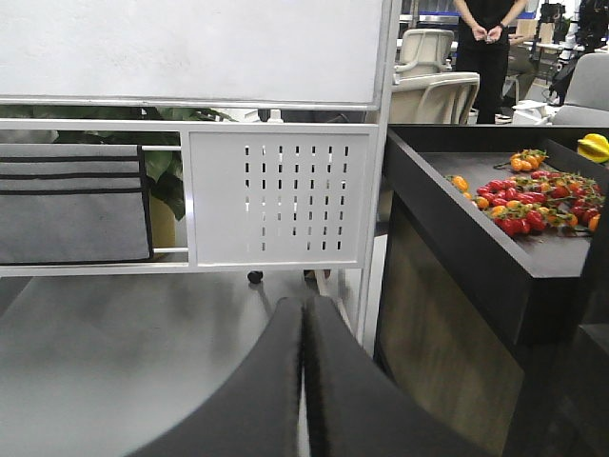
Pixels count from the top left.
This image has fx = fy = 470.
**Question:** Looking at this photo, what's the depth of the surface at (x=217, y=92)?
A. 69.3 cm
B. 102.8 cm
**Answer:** B

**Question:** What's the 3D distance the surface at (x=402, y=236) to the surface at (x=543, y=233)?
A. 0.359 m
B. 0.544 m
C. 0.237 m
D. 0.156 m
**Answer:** A

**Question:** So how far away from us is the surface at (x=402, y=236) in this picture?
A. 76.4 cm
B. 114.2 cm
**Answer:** B

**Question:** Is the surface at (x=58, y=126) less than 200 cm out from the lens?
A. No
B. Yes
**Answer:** B

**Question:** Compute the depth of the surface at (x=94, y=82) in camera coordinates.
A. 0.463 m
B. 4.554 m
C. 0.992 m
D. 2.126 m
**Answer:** C

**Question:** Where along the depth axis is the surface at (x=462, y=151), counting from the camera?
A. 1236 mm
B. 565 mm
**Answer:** A

